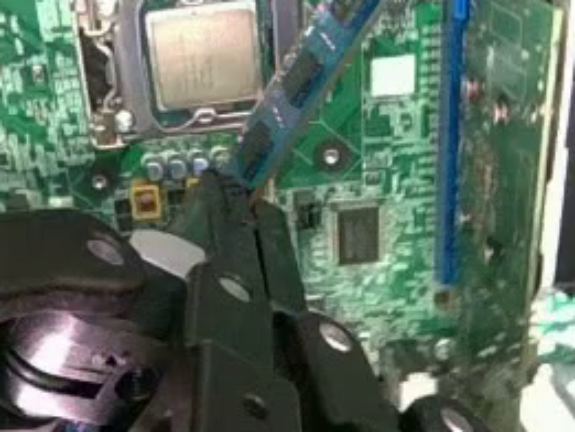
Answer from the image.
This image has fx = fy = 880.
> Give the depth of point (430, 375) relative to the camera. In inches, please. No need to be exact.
About 12 inches from the camera.
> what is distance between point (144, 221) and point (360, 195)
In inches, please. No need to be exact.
Around 3 inches, point to point.
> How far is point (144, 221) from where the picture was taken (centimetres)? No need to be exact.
Looks like 29 centimetres.
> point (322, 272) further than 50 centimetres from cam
No
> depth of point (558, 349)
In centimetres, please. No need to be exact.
Close to 33 centimetres.
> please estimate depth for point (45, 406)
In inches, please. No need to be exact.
I'd say 4 inches.
